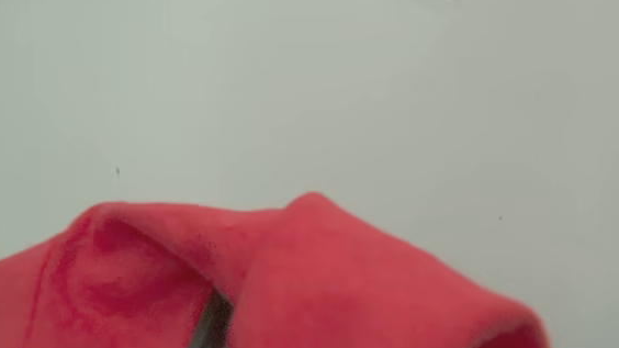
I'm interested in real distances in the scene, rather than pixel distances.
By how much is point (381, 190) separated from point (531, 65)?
26.7 centimetres

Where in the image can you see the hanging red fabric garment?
(335, 338)

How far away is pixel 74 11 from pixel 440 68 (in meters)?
0.460

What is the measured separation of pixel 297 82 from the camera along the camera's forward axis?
0.700 m

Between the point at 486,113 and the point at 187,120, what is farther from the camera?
the point at 486,113

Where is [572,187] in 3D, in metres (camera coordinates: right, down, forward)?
(0.382, 0.021, 0.816)

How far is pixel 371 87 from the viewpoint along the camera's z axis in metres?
0.725

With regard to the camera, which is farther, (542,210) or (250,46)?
(542,210)

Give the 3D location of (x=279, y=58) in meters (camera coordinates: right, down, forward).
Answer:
(-0.040, -0.141, 0.692)

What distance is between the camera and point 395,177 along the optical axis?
747mm

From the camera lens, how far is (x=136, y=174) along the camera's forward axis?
0.658 meters

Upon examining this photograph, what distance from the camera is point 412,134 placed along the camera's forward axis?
74.6 centimetres

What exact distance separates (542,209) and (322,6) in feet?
1.407

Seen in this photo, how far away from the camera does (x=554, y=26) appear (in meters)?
0.780

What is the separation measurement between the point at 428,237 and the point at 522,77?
252 mm

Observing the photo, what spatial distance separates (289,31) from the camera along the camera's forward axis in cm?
69.1

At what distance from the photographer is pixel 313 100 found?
0.708 m
